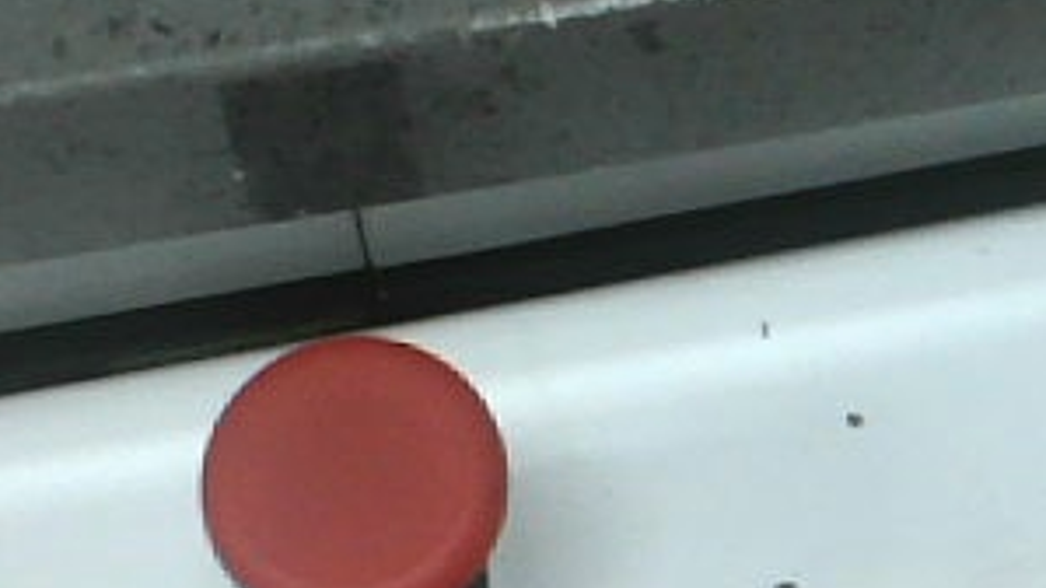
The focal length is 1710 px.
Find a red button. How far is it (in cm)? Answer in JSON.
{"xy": [351, 474], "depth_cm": 21.6}
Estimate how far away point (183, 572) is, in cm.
28.6
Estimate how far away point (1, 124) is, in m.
0.212
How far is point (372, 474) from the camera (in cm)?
21.6
